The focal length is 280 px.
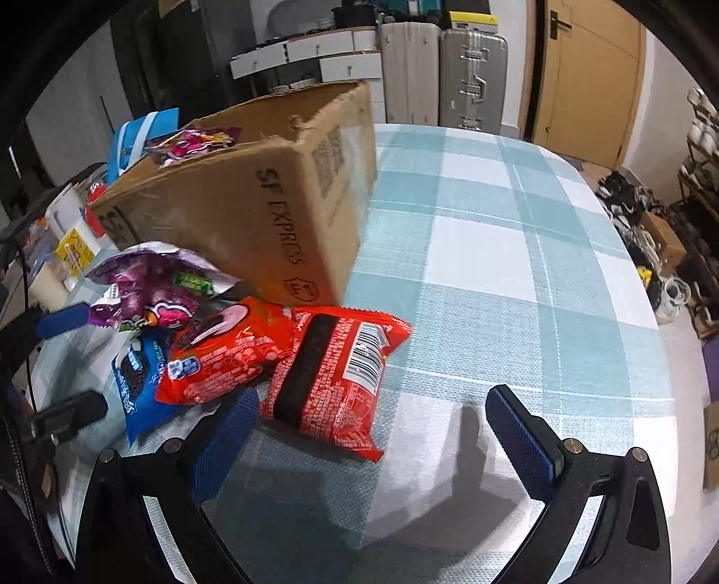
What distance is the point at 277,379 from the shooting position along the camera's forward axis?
0.424 ft

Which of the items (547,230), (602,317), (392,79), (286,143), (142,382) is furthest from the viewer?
(392,79)

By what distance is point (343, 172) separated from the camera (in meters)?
0.151

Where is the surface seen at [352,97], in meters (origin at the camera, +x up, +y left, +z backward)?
(0.144, 0.014, -0.144)

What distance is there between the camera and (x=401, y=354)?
6.47 inches

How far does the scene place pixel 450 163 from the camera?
31.2cm

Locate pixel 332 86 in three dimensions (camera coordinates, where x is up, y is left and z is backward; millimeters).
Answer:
(205, 37, -189)

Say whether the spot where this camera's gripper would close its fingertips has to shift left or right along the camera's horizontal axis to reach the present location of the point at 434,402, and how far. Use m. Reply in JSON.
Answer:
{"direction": "right", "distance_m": 0.033}

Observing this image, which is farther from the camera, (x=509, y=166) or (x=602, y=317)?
(x=509, y=166)

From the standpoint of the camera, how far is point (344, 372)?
0.129 m

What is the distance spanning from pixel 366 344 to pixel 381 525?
9.6 cm

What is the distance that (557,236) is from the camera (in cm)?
22.1

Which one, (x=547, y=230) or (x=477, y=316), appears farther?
(x=547, y=230)

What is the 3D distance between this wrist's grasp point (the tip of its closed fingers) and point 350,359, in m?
0.018

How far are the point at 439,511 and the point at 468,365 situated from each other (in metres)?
0.086

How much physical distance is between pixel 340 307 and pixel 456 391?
0.089 metres

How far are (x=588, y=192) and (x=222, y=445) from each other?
1.534 ft

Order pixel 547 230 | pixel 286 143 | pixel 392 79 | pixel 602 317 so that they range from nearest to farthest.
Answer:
pixel 286 143 < pixel 602 317 < pixel 547 230 < pixel 392 79

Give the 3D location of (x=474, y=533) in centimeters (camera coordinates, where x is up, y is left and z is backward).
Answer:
(-11.4, -5.2, -9.9)

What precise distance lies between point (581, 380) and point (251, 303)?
0.219 metres

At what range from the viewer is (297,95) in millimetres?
197

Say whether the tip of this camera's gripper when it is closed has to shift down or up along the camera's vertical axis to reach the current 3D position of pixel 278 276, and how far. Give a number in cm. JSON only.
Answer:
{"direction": "up", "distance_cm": 5.7}

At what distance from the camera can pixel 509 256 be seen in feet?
0.678

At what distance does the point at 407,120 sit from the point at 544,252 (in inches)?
71.96

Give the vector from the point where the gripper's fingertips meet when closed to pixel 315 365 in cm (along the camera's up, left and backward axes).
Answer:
(1.0, 2.9, -0.1)

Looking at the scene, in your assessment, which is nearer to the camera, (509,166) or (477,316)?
(477,316)

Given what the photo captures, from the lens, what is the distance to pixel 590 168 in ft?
5.356
